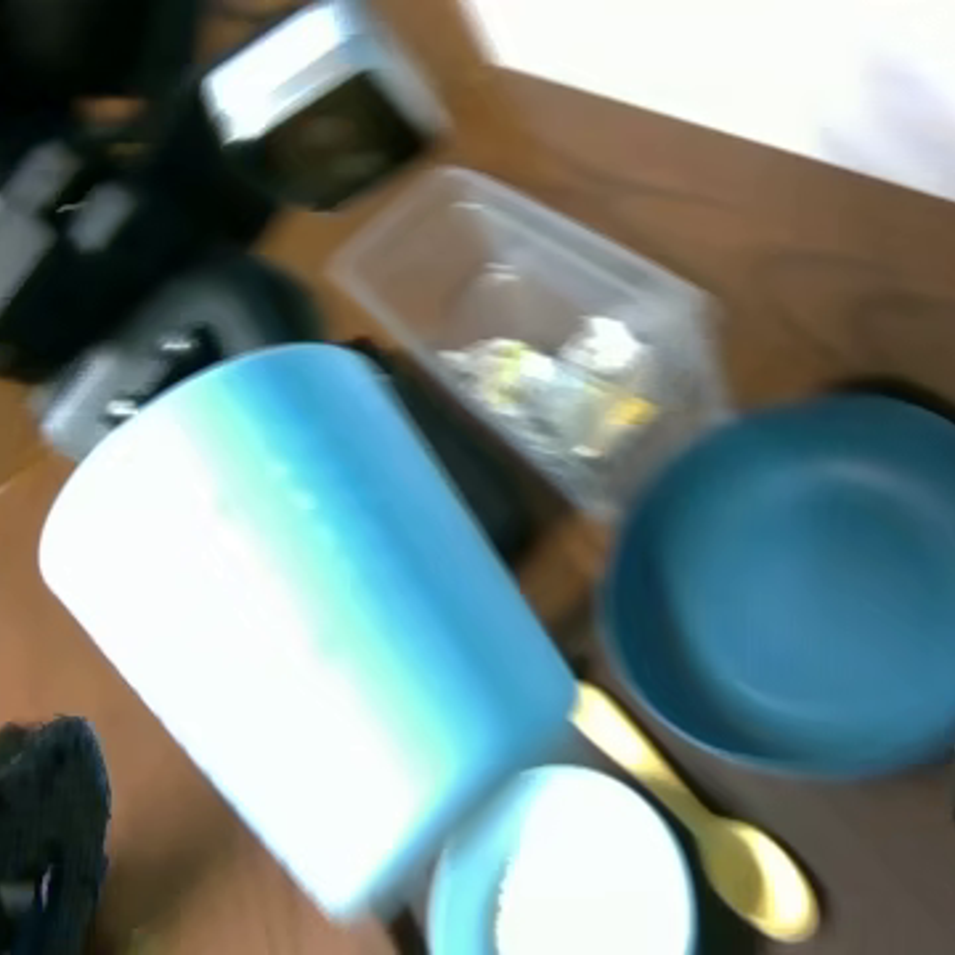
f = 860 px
The sideways correction needed to align the end effector with the blue cup is 3.7 centimetres to the left.
The round blue plate seen at (828, 587) is positioned to the gripper's right.
